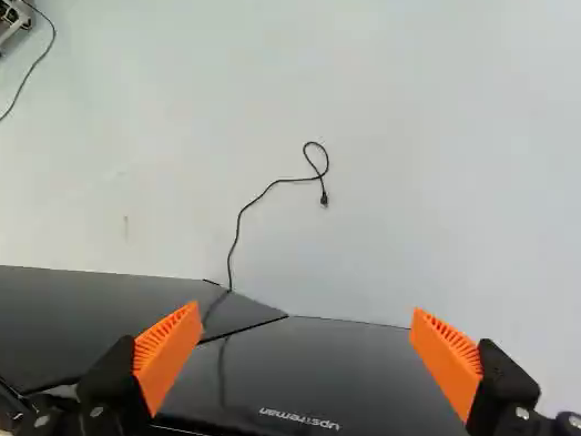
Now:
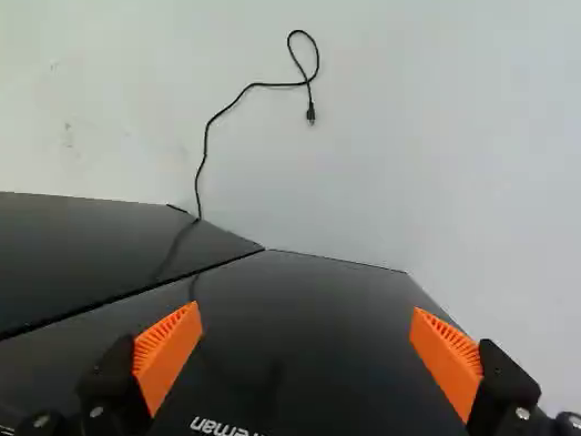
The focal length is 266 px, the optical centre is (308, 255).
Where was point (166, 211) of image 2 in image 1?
[202, 284]
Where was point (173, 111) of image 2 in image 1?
[212, 204]
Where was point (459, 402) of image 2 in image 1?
on the gripper
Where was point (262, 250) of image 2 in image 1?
[286, 316]
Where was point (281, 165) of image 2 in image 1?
[300, 242]
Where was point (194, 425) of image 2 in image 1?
[259, 411]
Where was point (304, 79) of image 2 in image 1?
[317, 174]
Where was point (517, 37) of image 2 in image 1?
[486, 132]
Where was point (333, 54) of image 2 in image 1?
[339, 156]
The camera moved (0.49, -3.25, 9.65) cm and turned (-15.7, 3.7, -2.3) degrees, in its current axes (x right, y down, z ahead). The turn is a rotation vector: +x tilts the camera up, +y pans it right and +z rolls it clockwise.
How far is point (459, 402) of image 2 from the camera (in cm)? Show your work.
Match in image 1: it moves with the camera, so can't triangulate
Estimated depth ~ 12.6 cm
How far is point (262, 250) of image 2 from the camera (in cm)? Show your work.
Match in image 1: (286, 316)
Lens distortion: small
With the camera's turn undone = (286, 316) rotated by (15.7, -3.7, 2.3) degrees = (268, 241)
Shift in y = 241 - 250 = -9 px, too small to triangulate
Estimated depth ~ 89.8 cm
